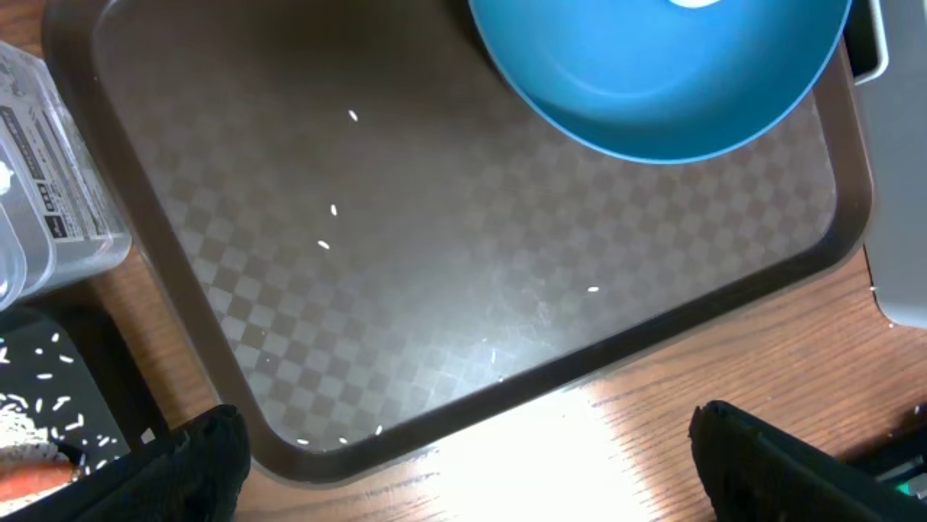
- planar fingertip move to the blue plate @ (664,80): 11.6 centimeters right, 4.7 centimeters up.
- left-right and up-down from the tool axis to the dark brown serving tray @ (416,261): 2.9 centimeters left, 4.7 centimeters down.
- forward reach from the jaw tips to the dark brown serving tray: 17.3 centimeters.
